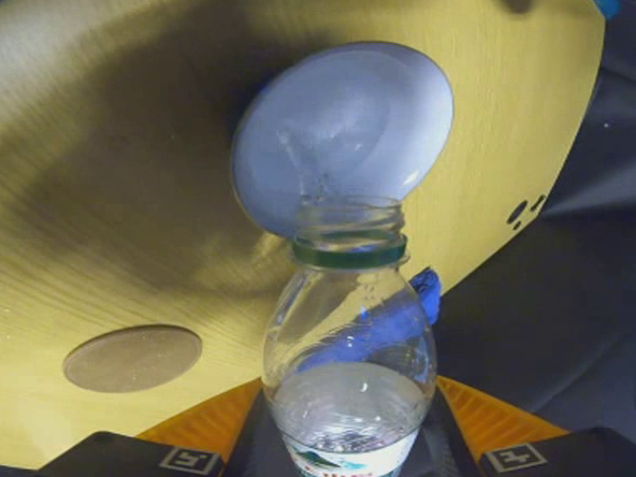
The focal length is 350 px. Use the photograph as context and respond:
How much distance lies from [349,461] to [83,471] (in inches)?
3.57

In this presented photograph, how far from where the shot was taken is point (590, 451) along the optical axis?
5.5 cm

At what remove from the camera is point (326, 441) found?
0.328 feet

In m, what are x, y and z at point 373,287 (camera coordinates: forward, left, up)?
(0.102, -0.016, -0.016)

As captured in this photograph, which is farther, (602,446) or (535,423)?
(535,423)

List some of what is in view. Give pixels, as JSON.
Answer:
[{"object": "clear plastic water bottle", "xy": [349, 356]}, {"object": "round brown coaster", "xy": [132, 358]}]

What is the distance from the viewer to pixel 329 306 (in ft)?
0.333

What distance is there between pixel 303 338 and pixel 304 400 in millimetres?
24

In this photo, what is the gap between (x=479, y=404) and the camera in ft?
0.341

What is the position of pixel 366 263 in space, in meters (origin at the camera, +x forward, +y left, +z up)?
(0.098, -0.014, -0.008)

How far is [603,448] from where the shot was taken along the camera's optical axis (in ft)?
0.181

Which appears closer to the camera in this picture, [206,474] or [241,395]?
[206,474]

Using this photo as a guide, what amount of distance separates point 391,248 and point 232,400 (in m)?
0.090

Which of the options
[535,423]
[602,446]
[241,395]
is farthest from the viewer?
[241,395]

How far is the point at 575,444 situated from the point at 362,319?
78 mm

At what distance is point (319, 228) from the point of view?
3.93 inches

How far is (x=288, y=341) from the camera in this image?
0.106m

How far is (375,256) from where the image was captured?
0.320ft
